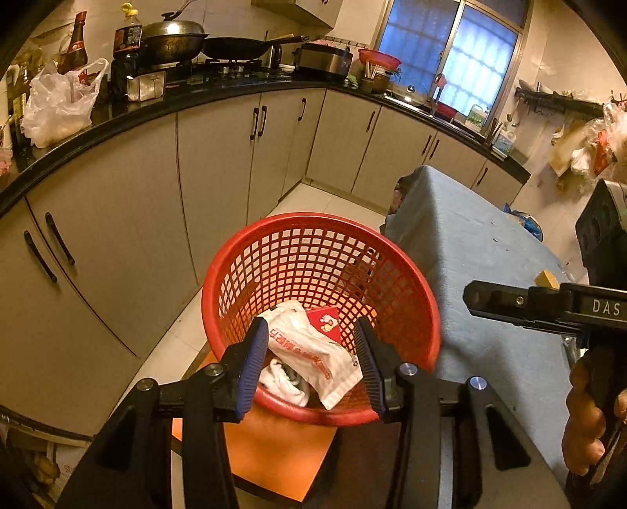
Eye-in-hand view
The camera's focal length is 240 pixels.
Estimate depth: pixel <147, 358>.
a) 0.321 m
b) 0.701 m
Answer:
b) 0.701 m
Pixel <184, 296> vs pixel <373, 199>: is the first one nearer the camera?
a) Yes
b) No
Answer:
a) Yes
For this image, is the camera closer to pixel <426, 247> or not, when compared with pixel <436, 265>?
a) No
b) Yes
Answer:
a) No
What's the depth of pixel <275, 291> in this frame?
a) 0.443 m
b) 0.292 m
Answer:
b) 0.292 m
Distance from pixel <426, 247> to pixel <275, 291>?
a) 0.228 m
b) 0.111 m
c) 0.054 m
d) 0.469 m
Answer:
a) 0.228 m
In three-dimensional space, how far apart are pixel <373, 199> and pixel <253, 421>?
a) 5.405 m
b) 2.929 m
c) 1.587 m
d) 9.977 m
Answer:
c) 1.587 m
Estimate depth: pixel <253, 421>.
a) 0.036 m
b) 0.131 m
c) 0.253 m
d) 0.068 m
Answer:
c) 0.253 m
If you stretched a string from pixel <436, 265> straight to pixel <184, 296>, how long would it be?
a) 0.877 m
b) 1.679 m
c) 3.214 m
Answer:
a) 0.877 m
